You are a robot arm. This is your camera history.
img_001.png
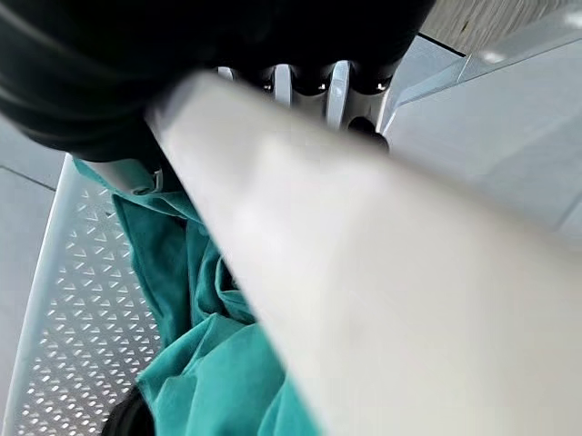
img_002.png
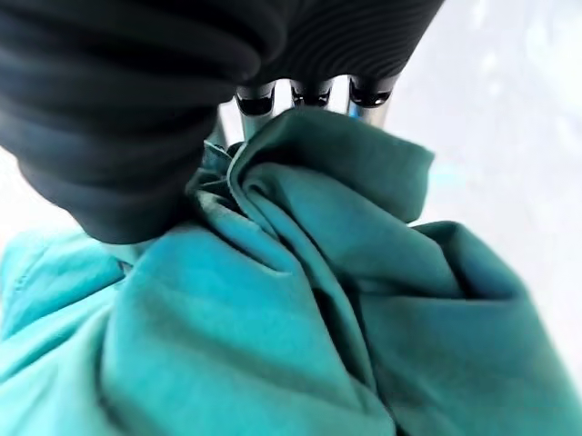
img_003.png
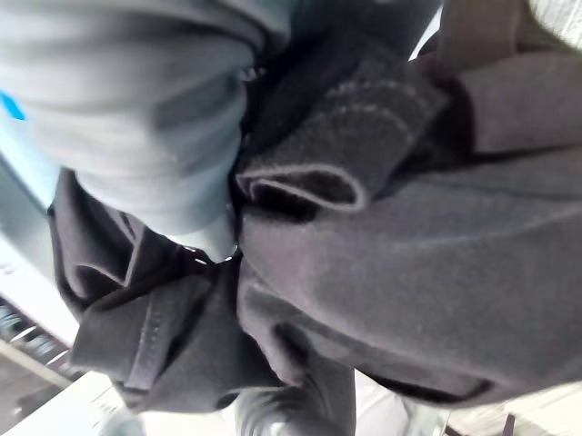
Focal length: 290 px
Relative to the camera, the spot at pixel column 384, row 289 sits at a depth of 8cm.
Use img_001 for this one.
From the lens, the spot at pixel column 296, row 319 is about 5cm away.
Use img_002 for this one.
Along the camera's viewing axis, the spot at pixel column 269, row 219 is 7cm out.
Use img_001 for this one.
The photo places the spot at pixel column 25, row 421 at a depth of 22cm.
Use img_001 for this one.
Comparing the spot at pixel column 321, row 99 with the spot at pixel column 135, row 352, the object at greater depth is the spot at pixel column 135, row 352.
